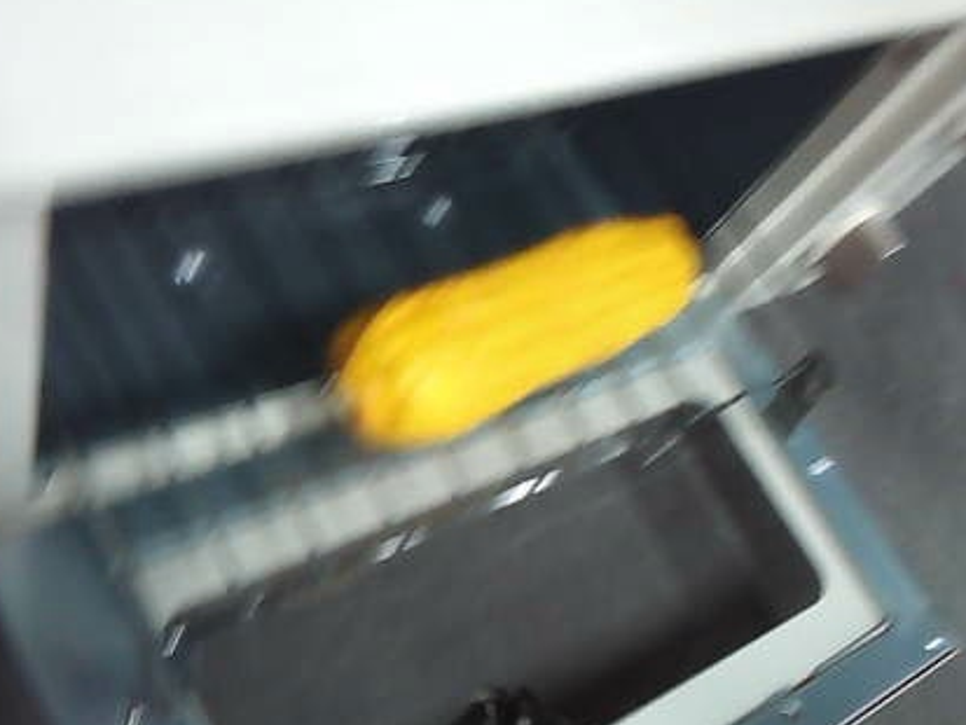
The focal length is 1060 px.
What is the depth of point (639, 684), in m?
0.386
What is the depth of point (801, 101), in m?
0.351
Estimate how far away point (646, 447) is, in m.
0.432
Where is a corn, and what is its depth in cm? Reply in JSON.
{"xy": [513, 326], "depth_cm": 28.4}
